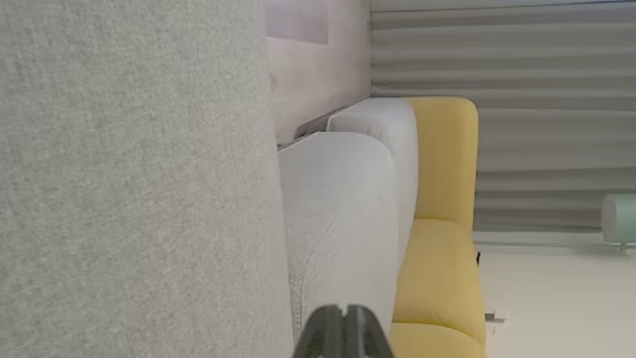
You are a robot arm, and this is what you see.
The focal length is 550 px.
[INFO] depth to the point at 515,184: 12.0 ft
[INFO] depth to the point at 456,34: 11.7 ft
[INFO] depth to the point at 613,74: 11.2 ft
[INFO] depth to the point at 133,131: 0.6 ft
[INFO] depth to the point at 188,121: 0.8 ft
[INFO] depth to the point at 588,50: 11.2 ft
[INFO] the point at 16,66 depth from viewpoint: 0.5 ft
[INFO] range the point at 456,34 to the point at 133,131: 11.9 ft
